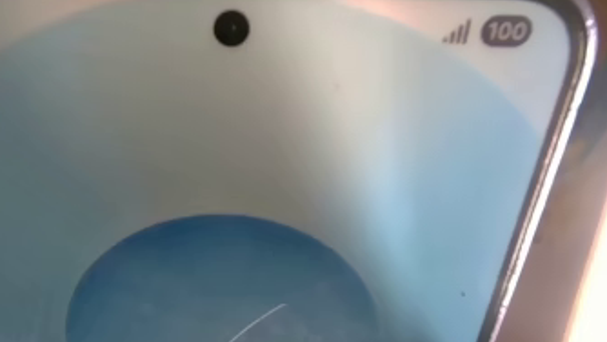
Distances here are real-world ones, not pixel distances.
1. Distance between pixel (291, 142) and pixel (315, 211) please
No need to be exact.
0.01 m
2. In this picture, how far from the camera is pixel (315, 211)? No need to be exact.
0.07 m
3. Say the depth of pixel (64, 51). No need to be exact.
0.06 m
